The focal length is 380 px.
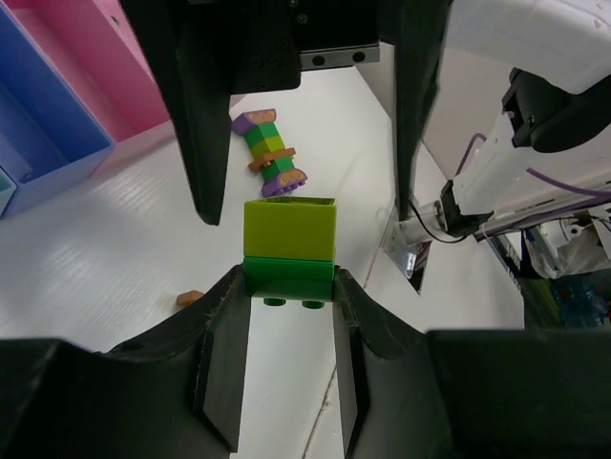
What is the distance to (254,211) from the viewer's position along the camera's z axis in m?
0.130

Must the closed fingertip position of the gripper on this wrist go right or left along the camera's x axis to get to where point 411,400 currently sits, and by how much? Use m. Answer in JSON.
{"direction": "right", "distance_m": 0.020}

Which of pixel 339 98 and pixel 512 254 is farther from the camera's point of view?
pixel 512 254

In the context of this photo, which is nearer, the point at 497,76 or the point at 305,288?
the point at 305,288

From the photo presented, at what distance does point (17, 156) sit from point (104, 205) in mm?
73

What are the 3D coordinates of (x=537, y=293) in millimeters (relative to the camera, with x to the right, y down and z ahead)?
(2628, 723, 4259)

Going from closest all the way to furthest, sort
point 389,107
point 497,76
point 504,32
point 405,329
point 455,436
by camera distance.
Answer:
point 455,436 < point 405,329 < point 504,32 < point 497,76 < point 389,107

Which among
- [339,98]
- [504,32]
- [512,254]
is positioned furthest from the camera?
[512,254]

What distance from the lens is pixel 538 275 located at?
1.715 meters

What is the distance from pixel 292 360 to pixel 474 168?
36.3 cm

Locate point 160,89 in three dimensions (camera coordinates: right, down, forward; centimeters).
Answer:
(-5.6, -5.3, 13.9)

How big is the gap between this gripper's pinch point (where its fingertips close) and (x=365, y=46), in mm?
116

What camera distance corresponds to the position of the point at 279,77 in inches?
7.40

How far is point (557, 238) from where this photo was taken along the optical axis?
4.953ft

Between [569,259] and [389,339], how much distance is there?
6.066ft

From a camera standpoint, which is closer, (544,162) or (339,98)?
(339,98)

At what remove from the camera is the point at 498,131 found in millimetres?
458

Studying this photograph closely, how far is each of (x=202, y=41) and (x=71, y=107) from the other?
7.60 inches

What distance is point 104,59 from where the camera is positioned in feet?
1.130

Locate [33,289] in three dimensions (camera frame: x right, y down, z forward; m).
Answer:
(-0.211, 0.045, 0.284)

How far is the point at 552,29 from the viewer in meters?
0.274

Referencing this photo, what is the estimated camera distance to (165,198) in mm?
386

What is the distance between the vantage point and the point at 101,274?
0.321m

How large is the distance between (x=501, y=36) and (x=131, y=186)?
0.345 metres

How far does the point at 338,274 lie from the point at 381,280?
0.496 metres

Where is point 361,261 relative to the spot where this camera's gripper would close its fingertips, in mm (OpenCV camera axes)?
(90, 32, 448)

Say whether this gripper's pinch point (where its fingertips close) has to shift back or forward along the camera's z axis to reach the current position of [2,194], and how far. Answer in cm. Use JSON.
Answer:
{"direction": "forward", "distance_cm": 7.8}
